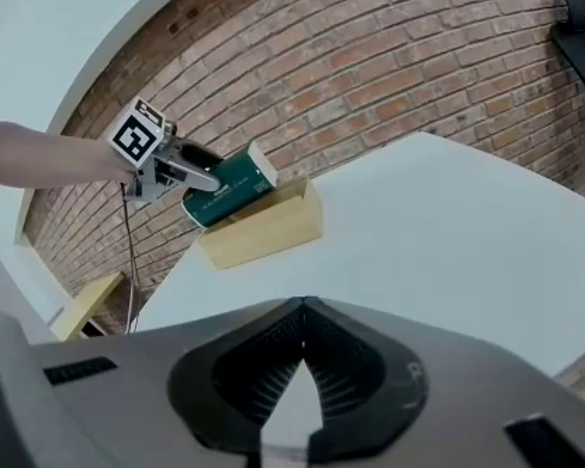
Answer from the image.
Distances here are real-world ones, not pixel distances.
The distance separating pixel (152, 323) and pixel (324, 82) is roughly 702 mm.
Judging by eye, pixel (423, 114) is 485 mm from the camera.
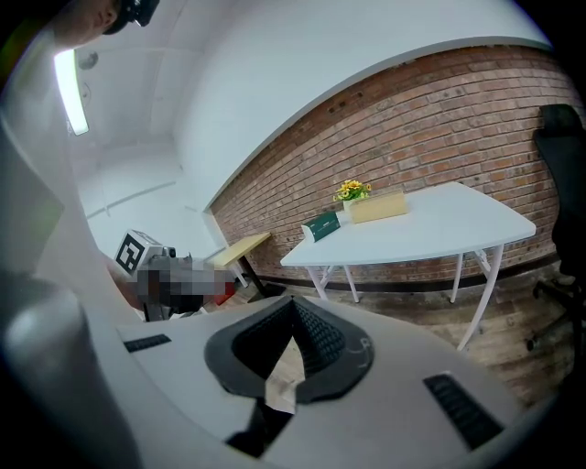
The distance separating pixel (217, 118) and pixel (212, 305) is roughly 2544 mm.
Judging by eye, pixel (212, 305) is 1929 mm from the camera.
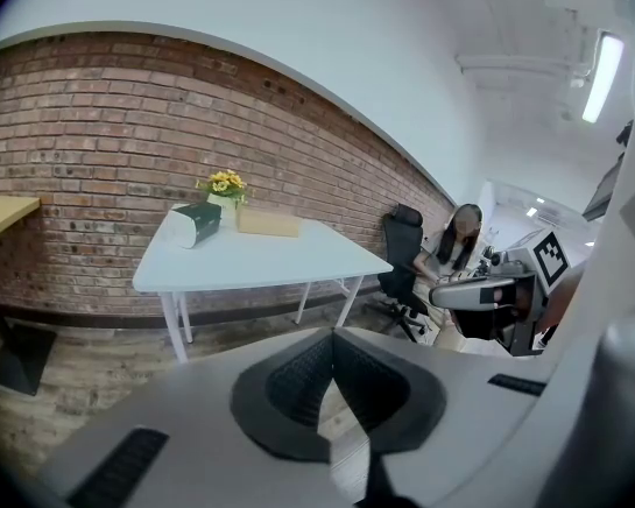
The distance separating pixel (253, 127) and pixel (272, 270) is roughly 701 mm.
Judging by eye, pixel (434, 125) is 1107 mm from the camera.
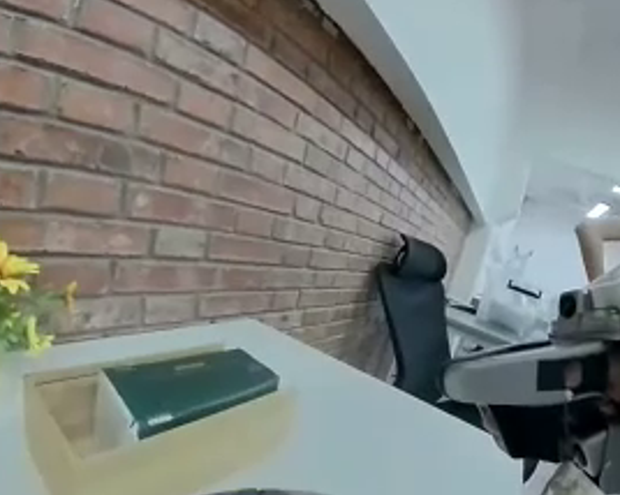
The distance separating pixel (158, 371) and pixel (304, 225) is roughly 640 mm.
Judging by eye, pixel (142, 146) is 480 mm from the camera.
